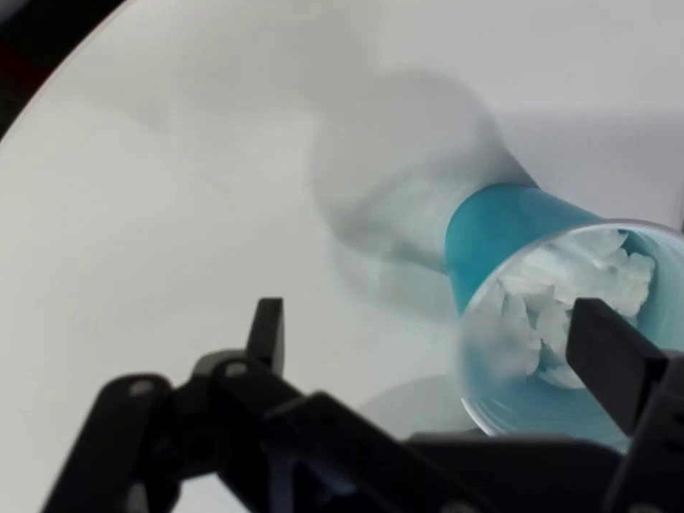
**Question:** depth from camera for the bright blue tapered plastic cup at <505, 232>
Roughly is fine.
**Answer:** ~215 millimetres

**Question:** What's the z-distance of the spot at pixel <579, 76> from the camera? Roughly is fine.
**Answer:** ~269 millimetres

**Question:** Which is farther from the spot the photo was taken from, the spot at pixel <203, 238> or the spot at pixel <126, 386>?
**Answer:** the spot at pixel <203, 238>

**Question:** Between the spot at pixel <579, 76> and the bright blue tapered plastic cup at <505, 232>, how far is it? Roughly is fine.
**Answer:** ~110 millimetres

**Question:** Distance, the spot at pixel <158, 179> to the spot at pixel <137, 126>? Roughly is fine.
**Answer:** ~30 millimetres

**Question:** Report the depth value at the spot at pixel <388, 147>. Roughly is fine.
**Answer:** ~284 millimetres

